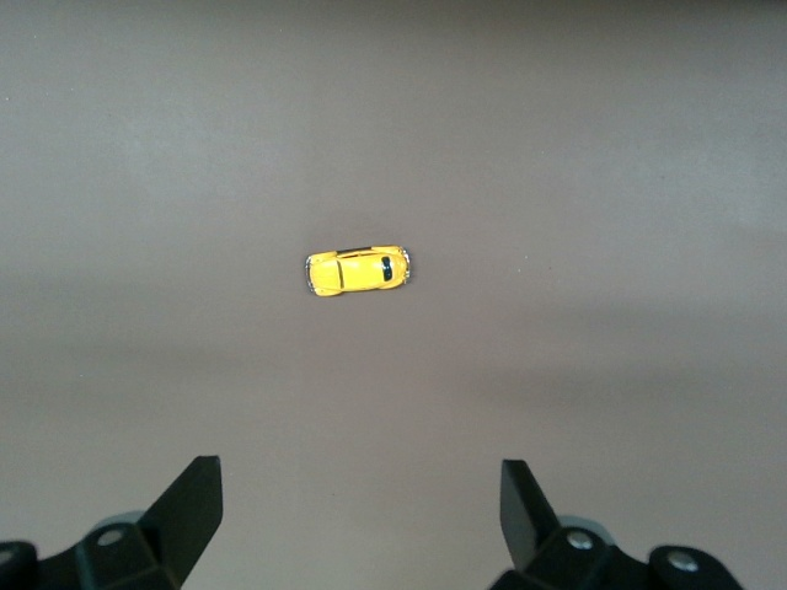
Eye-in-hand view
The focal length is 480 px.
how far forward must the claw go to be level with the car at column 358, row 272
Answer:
roughly 13.5in
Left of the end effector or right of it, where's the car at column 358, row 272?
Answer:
left
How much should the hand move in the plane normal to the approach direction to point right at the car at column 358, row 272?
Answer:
1.0in to the left, 1.8in up
